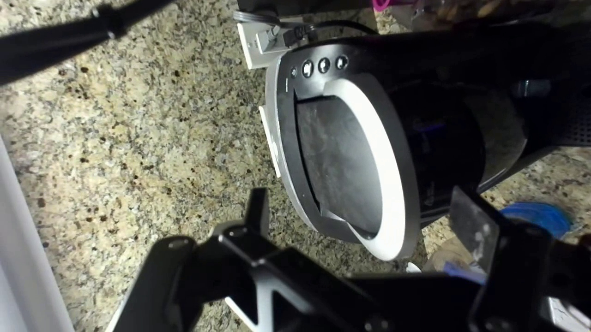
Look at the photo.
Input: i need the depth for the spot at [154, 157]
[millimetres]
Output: About 456 mm.
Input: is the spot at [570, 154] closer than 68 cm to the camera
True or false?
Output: True.
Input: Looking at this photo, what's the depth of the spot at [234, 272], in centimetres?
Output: About 11.5 cm.
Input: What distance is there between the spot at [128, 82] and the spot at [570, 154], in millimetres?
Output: About 554 mm.
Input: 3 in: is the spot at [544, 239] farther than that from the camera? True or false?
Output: True.
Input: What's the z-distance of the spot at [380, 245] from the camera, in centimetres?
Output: About 23.2 cm.
